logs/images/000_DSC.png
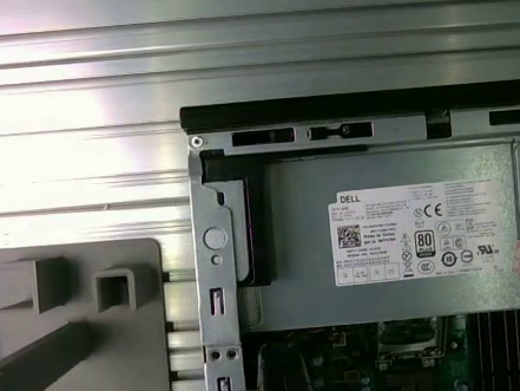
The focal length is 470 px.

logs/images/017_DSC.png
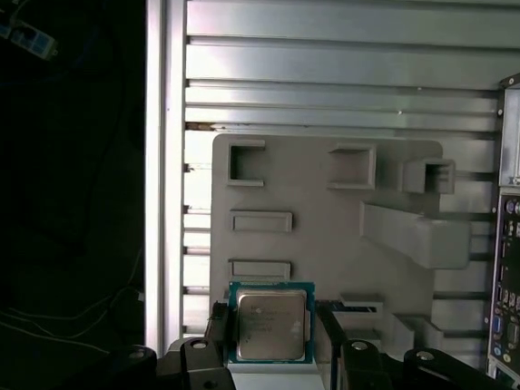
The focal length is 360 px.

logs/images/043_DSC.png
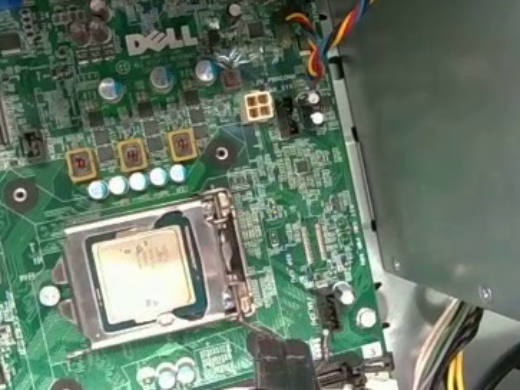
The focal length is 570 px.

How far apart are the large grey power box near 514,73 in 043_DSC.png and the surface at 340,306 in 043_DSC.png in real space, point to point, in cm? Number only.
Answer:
12.3
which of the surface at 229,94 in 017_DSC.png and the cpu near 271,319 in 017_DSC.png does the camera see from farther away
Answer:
surface at 229,94 in 017_DSC.png
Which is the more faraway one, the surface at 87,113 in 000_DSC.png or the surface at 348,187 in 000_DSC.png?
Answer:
surface at 87,113 in 000_DSC.png
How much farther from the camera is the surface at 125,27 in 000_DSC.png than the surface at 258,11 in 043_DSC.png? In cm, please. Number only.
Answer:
15.5
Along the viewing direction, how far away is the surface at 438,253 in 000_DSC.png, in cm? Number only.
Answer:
21.1
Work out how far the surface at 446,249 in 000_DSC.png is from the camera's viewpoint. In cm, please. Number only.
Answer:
21.1
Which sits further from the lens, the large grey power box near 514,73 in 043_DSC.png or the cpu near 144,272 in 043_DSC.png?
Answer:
cpu
